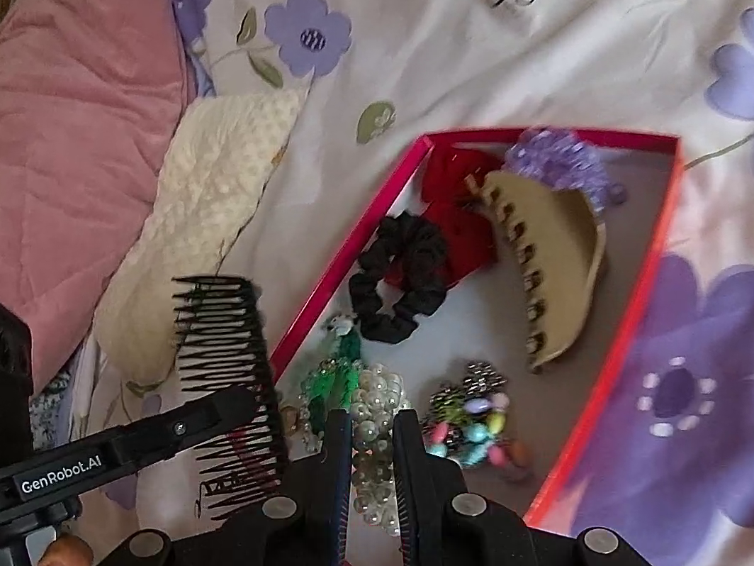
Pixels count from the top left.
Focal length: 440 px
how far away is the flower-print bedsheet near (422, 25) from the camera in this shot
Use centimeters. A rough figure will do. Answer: Roughly 39 cm.
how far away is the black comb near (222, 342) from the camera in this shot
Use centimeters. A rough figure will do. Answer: Roughly 21 cm.
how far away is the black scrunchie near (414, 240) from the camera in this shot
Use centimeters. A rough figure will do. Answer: Roughly 27 cm.
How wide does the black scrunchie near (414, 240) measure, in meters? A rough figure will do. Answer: Close to 0.06 m.
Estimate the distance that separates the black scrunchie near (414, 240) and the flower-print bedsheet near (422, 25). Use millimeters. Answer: Around 284 mm, point to point.
